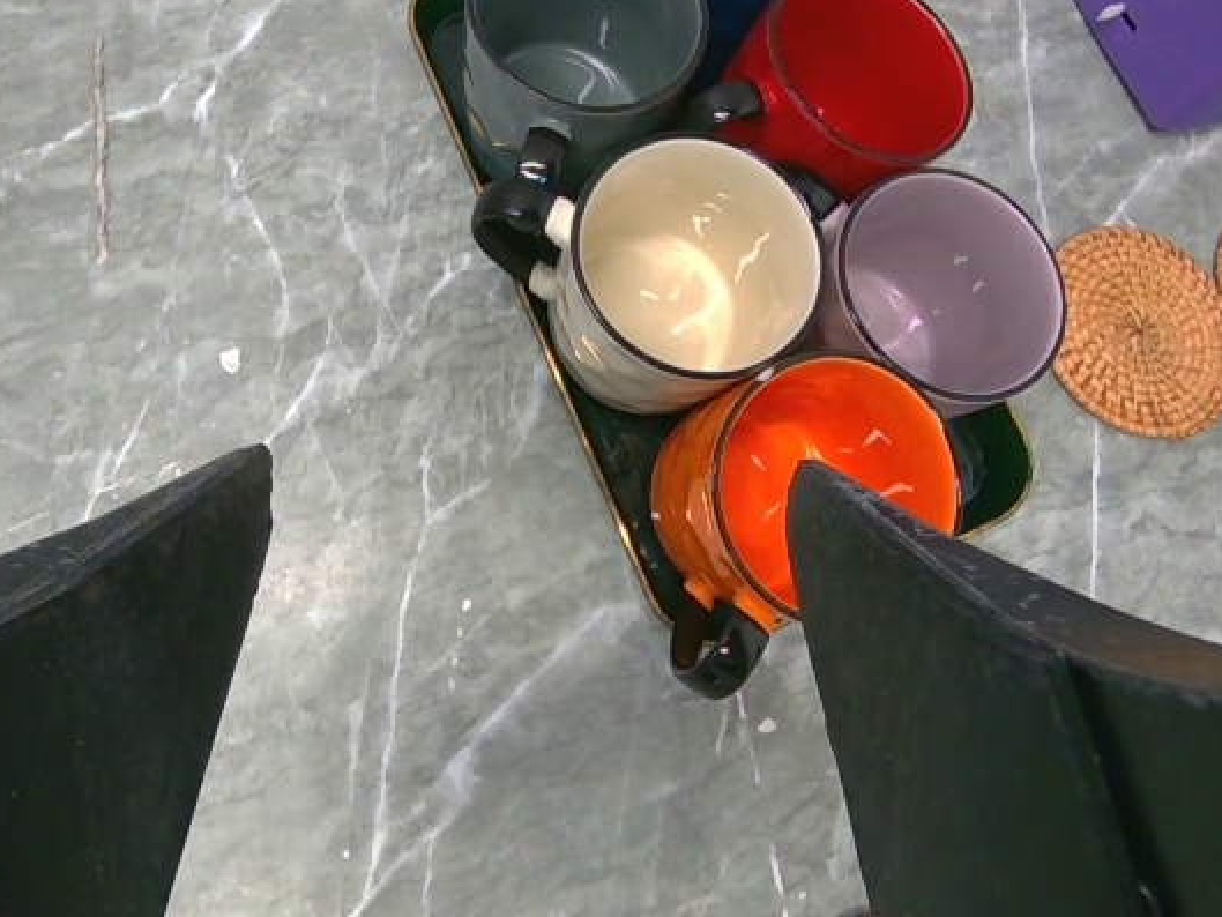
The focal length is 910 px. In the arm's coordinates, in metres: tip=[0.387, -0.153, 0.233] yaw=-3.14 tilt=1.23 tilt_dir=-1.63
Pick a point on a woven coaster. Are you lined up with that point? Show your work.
Woven coaster: pixel (1149, 356)
Spot straight below the gripper: (447, 596)
Error right in the picture: about 0.323 m
Error up in the picture: about 0.119 m
Picture right, in the arm's axes = (cos(yaw), sin(yaw)) = (cos(-3.14), sin(-3.14)) = (-1.000, -0.002)
Picture up, in the arm's axes = (-sin(yaw), cos(yaw)) = (0.002, -1.000)
Move = error right * picture right + error up * picture up = 0.323 * (-1.000, -0.002) + 0.119 * (0.002, -1.000) = (-0.323, -0.120) m
New position = tip + move = (0.387, -0.153) + (-0.323, -0.120) = (0.064, -0.273) m
Length of the move = sqrt((-0.323)^2 + (-0.120)^2) = 0.345 m
Lined up (within 0.02 m)? 0.345 >= 0.02, so no
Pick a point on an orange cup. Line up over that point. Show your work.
Orange cup: pixel (839, 409)
Spot straight below the gripper: (447, 596)
Error right in the picture: about 0.136 m
Error up in the picture: about 0.066 m
Picture right, in the arm's axes = (cos(yaw), sin(yaw)) = (cos(-3.14), sin(-3.14)) = (-1.000, -0.002)
Picture up, in the arm's axes = (-sin(yaw), cos(yaw)) = (0.002, -1.000)
Move = error right * picture right + error up * picture up = 0.136 * (-1.000, -0.002) + 0.066 * (0.002, -1.000) = (-0.136, -0.066) m
New position = tip + move = (0.387, -0.153) + (-0.136, -0.066) = (0.251, -0.219) m
Length of the move = sqrt((-0.136)^2 + (-0.066)^2) = 0.151 m
Lined up before the move (within 0.02 m)? 0.151 >= 0.02, so no
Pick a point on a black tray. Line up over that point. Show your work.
Black tray: pixel (620, 442)
Spot straight below the gripper: (447, 596)
Error right in the picture: about 0.065 m
Error up in the picture: about 0.063 m
Picture right, in the arm's axes = (cos(yaw), sin(yaw)) = (cos(-3.14), sin(-3.14)) = (-1.000, -0.002)
Picture up, in the arm's axes = (-sin(yaw), cos(yaw)) = (0.002, -1.000)
Move = error right * picture right + error up * picture up = 0.065 * (-1.000, -0.002) + 0.063 * (0.002, -1.000) = (-0.065, -0.063) m
New position = tip + move = (0.387, -0.153) + (-0.065, -0.063) = (0.322, -0.216) m
Length of the move = sqrt((-0.065)^2 + (-0.063)^2) = 0.091 m
Lined up before the move (within 0.02 m)? 0.091 >= 0.02, so no
